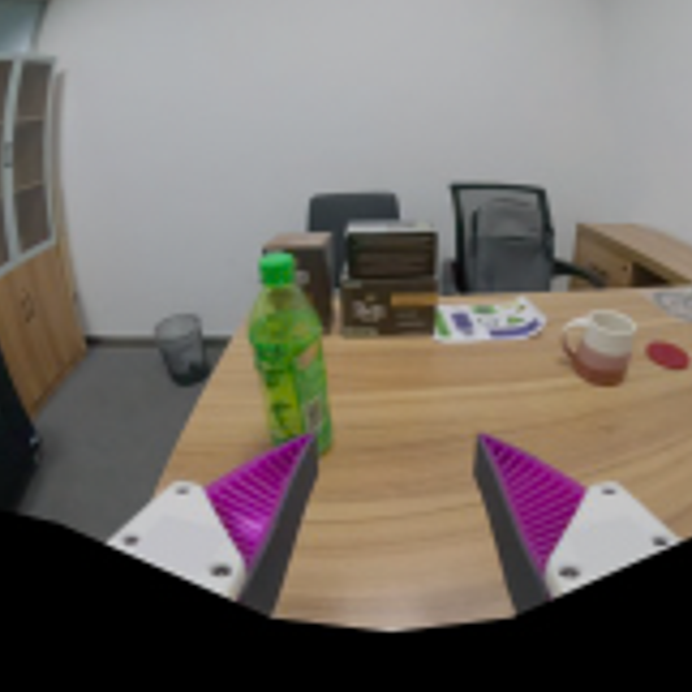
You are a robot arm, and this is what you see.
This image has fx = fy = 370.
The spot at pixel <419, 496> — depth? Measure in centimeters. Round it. ~32cm
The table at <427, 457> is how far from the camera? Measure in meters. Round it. ~0.36m
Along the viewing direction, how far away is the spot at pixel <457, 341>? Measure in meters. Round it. ~0.56m
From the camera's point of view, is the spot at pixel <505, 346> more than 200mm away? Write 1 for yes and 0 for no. 1
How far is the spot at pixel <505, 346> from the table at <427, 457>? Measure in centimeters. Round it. ~26cm
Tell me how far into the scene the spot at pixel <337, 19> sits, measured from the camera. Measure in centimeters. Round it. ~122cm
